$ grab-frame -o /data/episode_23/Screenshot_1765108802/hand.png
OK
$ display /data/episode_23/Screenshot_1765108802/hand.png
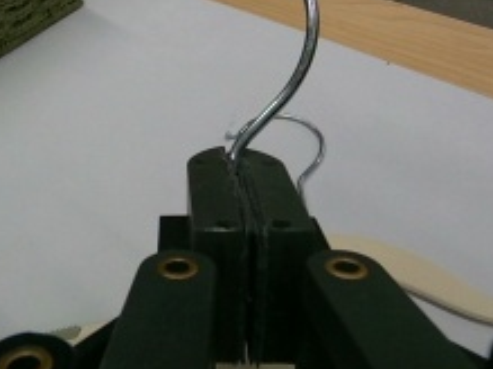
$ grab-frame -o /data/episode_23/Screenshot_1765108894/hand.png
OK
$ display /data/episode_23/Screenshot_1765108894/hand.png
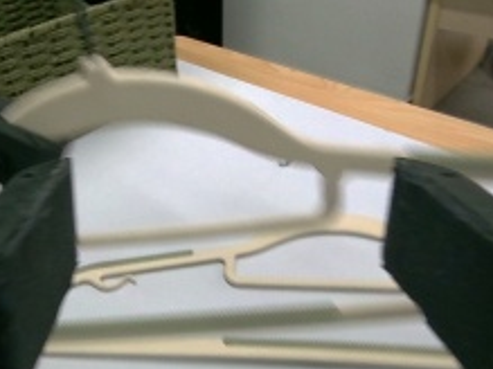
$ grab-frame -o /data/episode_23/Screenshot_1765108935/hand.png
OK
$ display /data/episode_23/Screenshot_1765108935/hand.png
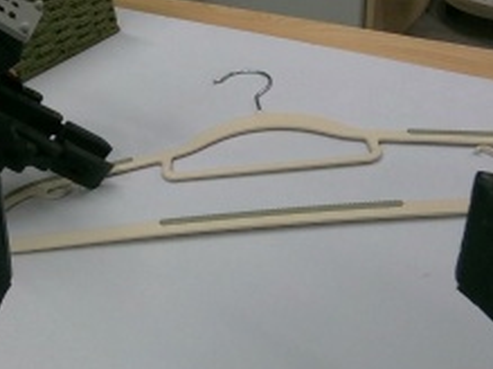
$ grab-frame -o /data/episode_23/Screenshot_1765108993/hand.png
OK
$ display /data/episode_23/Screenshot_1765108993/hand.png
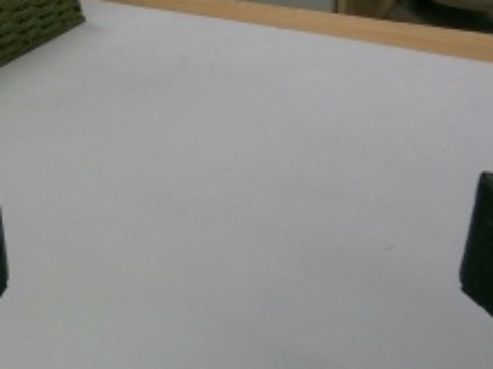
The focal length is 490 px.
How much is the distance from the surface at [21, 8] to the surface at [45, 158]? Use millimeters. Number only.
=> 218
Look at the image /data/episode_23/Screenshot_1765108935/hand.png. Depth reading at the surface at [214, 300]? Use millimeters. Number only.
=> 266
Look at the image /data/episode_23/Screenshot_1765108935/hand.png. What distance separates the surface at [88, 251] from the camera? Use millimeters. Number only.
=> 297
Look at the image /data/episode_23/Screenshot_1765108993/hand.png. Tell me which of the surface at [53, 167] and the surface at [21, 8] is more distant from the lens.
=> surface at [21, 8]
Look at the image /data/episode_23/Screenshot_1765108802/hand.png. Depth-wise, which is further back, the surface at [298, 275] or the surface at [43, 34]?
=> surface at [43, 34]
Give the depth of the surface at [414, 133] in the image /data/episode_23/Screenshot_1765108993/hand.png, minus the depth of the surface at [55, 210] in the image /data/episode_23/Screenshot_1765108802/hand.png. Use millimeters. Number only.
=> 95
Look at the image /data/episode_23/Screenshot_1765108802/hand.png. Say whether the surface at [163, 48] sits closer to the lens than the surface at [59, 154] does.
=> no
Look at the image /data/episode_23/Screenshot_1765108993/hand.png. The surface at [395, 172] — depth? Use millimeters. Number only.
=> 311
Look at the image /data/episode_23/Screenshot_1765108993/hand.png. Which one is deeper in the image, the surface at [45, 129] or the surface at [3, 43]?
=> surface at [3, 43]
